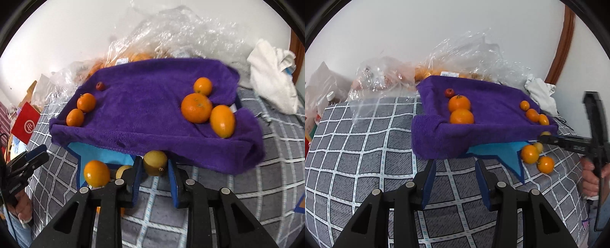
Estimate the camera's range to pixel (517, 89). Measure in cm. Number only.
36.8
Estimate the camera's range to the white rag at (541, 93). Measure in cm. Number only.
36.1
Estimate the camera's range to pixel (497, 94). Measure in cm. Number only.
35.2
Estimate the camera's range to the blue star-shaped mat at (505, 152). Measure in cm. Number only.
18.6
